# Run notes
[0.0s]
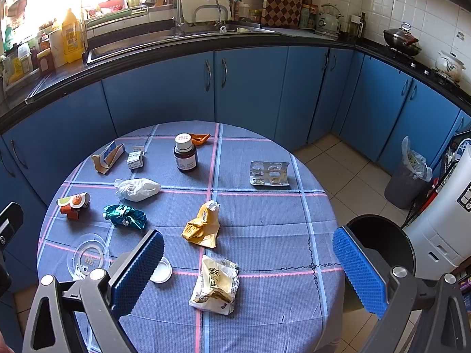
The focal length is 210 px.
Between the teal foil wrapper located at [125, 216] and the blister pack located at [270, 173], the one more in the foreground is the teal foil wrapper.
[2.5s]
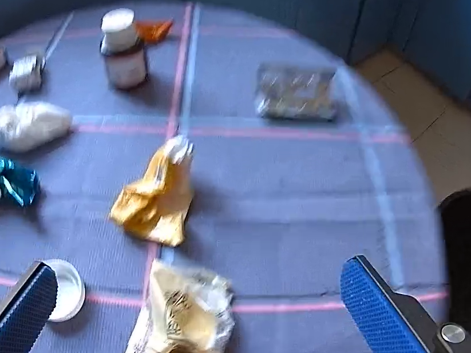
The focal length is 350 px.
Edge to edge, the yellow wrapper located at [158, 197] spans 46 mm.
